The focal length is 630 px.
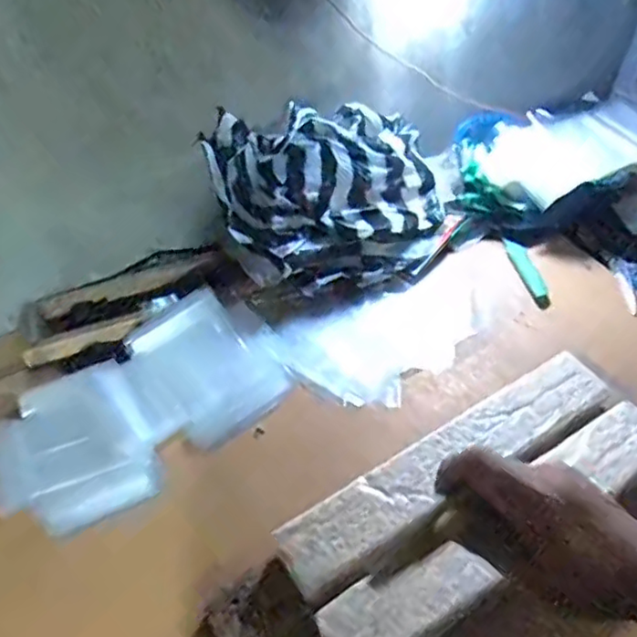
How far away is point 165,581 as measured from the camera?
2.085 ft

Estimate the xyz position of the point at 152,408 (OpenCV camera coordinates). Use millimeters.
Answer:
(-189, 103, 723)

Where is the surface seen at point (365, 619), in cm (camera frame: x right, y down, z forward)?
(3.9, 24.8, 52.0)

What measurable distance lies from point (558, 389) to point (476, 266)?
0.265m

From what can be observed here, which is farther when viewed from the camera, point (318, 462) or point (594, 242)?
point (594, 242)

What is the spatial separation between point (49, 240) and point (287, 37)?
383 mm

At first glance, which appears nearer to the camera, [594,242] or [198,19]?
[198,19]

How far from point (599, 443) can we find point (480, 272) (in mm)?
325

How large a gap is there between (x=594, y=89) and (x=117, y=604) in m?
1.016

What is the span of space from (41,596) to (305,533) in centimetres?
25.6

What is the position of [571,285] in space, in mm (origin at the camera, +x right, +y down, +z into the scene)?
(326, -43, 813)

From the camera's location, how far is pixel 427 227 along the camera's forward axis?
0.866 m

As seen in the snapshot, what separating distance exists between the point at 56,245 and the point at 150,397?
237 millimetres

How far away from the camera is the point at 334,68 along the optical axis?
31.56 inches

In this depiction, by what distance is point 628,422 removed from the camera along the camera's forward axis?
0.618 metres

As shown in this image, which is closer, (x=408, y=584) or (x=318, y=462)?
(x=408, y=584)

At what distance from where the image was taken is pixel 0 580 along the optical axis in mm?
583

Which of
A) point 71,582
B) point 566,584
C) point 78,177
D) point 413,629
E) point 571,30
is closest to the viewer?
point 566,584

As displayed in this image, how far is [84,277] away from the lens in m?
0.834

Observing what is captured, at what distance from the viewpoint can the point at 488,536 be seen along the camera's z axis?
1.241ft

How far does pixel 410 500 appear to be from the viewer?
579 mm

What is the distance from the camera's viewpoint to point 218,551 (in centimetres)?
66.0

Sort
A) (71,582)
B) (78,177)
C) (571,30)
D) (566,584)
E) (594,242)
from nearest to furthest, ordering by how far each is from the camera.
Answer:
(566,584) → (71,582) → (78,177) → (594,242) → (571,30)
